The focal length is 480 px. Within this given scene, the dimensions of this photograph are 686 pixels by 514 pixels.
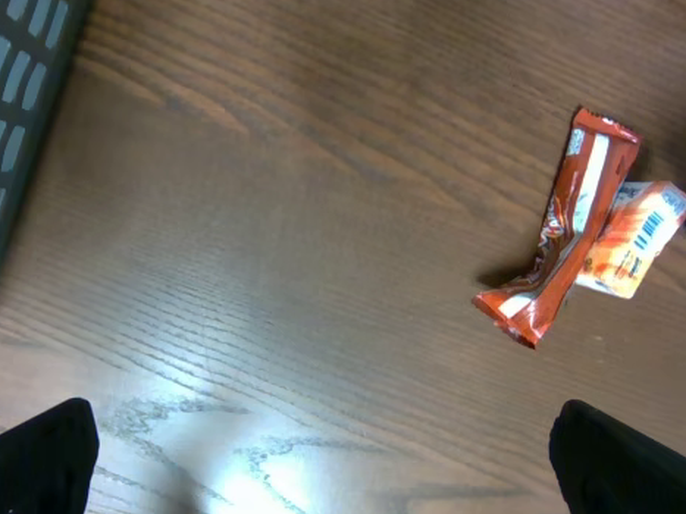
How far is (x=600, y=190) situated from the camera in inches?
13.02

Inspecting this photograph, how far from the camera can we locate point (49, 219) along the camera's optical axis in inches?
12.20

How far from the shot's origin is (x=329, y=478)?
348 mm

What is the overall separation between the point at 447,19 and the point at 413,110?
0.07m

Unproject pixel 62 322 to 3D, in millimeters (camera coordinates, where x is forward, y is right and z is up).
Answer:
(316, -192, -45)

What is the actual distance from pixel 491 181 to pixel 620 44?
13.6cm

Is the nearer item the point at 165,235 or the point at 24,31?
the point at 24,31

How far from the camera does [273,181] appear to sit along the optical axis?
326mm

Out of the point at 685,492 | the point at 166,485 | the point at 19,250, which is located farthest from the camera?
the point at 166,485

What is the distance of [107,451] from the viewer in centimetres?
32.7

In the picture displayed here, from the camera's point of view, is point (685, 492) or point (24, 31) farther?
point (24, 31)

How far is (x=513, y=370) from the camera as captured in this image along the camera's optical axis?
1.176ft

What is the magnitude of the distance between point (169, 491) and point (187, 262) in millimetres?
166

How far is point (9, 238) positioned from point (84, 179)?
0.210 ft

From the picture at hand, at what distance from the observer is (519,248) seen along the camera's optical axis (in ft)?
1.15

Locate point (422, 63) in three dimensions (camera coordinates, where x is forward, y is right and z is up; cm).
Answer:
(33.2, 5.4, 13.4)

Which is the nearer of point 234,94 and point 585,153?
point 234,94

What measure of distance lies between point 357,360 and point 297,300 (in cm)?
6.2

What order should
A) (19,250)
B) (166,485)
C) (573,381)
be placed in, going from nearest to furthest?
(19,250) → (166,485) → (573,381)

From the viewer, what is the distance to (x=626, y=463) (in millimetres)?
74

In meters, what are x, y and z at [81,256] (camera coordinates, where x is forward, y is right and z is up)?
(0.314, -0.177, 0.001)

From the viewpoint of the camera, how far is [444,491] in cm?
36.0

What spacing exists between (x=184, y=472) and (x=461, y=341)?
221 millimetres
